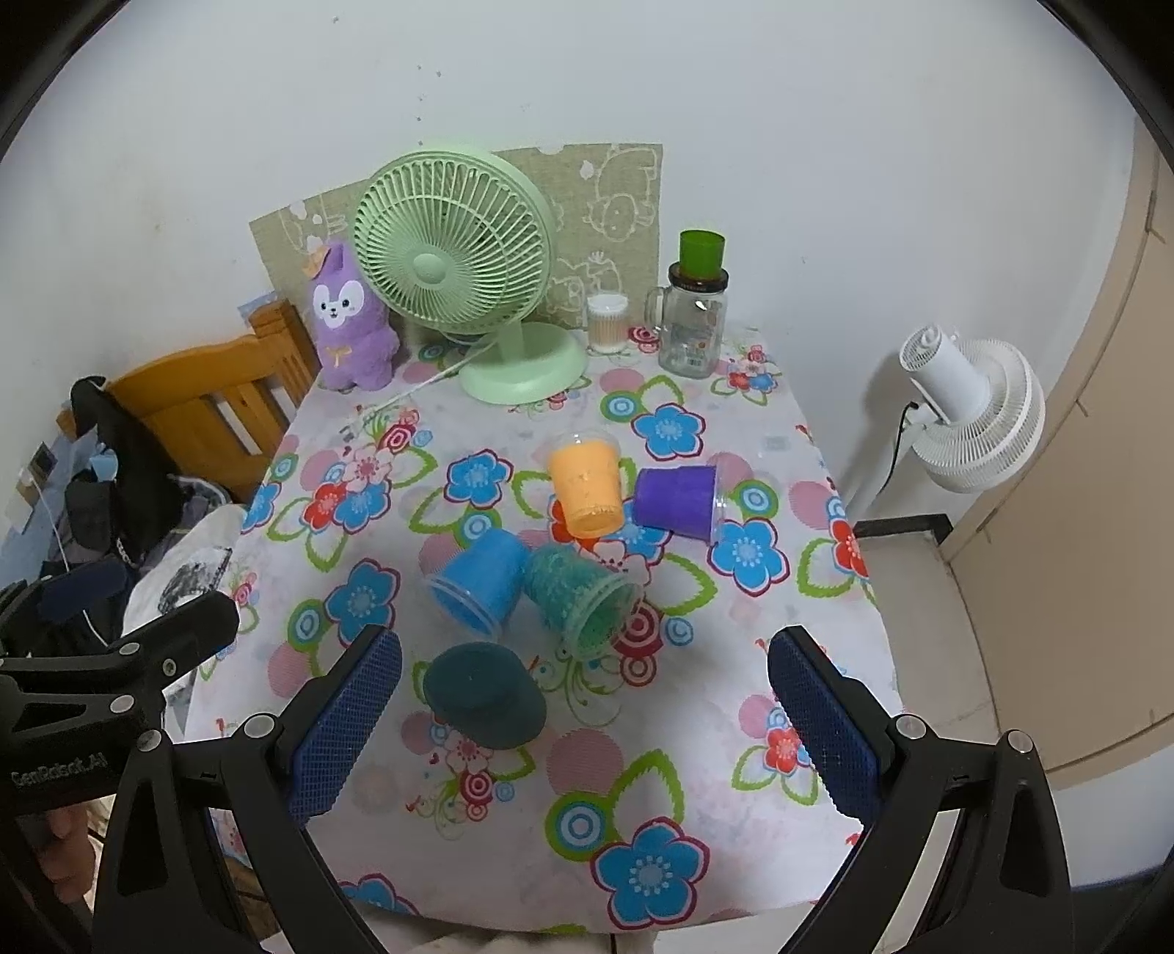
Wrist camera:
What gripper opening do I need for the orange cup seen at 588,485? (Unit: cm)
6.0 centimetres
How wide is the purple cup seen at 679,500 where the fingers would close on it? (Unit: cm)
7.3 centimetres
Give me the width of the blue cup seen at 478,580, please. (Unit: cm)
6.3 centimetres
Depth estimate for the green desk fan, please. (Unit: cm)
35.0 centimetres
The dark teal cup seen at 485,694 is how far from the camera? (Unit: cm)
24.4 centimetres
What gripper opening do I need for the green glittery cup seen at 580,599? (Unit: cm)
9.1 centimetres
